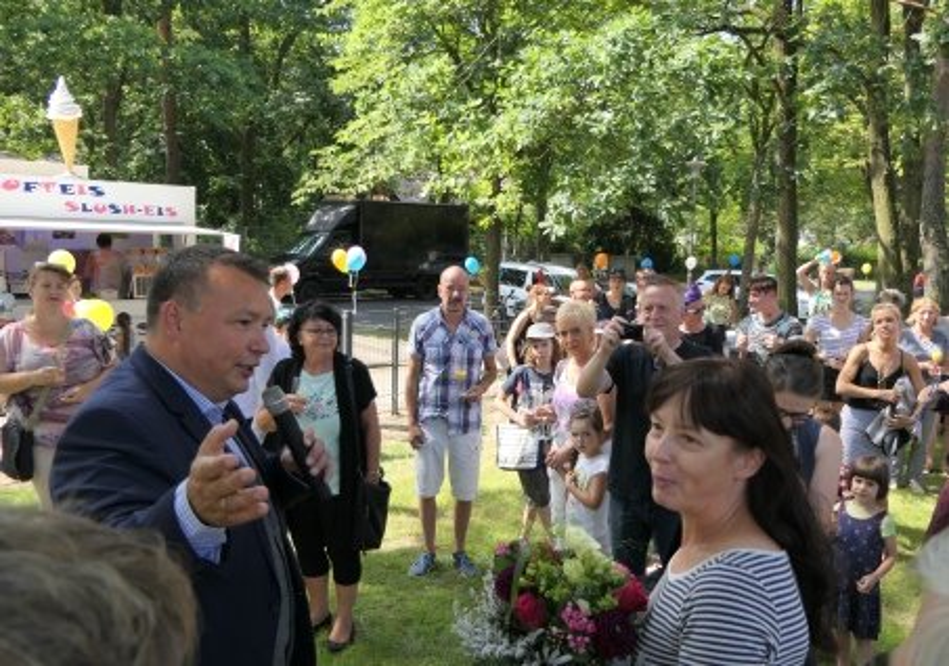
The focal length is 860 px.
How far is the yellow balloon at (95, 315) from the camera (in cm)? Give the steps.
Edges: (75, 303), (113, 324)
True size ≈ 33.1 cm
Apparent size = sqrt((113 - 75)^2 + (324 - 303)^2) = 43 px
Depth = focal length * true size / apparent size = 860 * 33.1 / 43 = 662.0 cm
